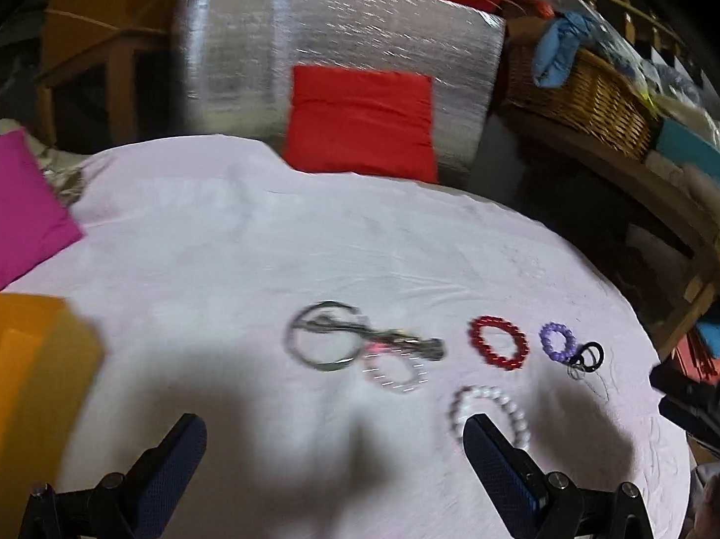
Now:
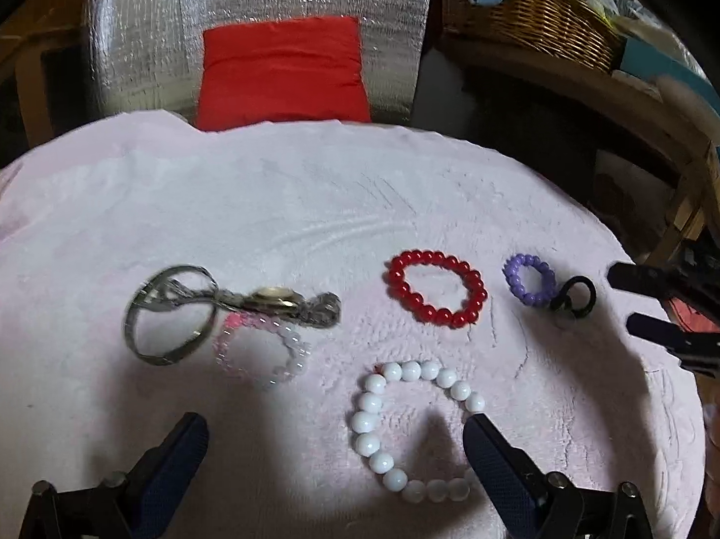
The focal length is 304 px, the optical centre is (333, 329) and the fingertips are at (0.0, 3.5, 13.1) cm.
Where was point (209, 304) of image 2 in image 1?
[357, 334]
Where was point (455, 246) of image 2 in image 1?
[510, 314]
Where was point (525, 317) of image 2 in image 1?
[552, 368]
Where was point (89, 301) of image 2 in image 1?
[237, 311]
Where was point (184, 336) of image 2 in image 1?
[339, 353]
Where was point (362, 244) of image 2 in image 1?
[452, 306]
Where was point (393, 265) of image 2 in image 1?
[473, 324]
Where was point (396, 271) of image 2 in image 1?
[475, 329]
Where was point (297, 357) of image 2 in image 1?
[419, 376]
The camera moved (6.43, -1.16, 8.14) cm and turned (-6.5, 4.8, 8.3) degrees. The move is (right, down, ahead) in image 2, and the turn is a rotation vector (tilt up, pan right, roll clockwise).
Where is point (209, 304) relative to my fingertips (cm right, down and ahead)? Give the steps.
Same point in image 1: (357, 334)
Lens distortion: too large to triangulate
Depth ≈ 15.9 cm
Right of the camera ≈ -6.9 cm
Down from the camera ≈ -1.4 cm
Offset = (right, down, depth) − fingertips = (-6.9, -1.4, 15.9) − (0.0, 3.5, 13.1) = (-6.9, -4.9, 2.8) cm
Between the fingers? no
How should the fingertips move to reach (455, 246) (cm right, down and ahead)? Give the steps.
Same point in image 1: (510, 314)
Lens distortion: too large to triangulate
Depth ≈ 20.8 cm
Right of the camera ≈ 9.1 cm
Down from the camera ≈ -6.2 cm
Offset = (right, down, depth) − fingertips = (9.1, -6.2, 20.8) − (0.0, 3.5, 13.1) = (9.1, -9.7, 7.7) cm
Between the fingers? no
